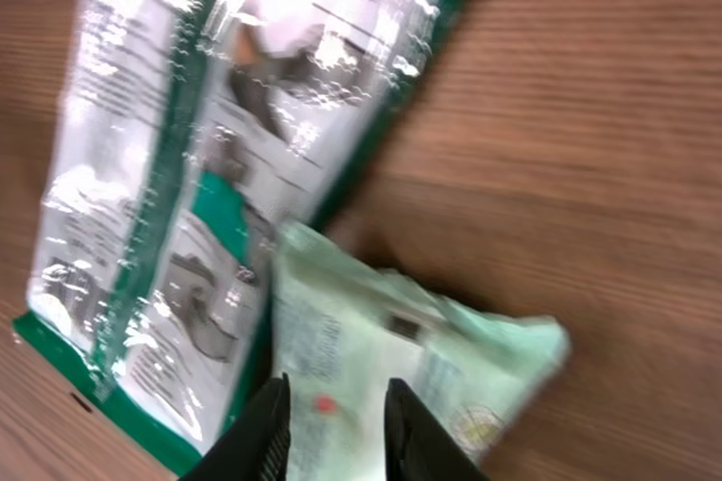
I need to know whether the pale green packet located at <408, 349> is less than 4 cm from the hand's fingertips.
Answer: yes
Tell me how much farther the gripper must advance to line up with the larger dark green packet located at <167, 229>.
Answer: approximately 8.7 cm
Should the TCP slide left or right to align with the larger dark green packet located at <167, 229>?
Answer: left
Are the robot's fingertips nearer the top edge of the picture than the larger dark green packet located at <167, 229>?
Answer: no
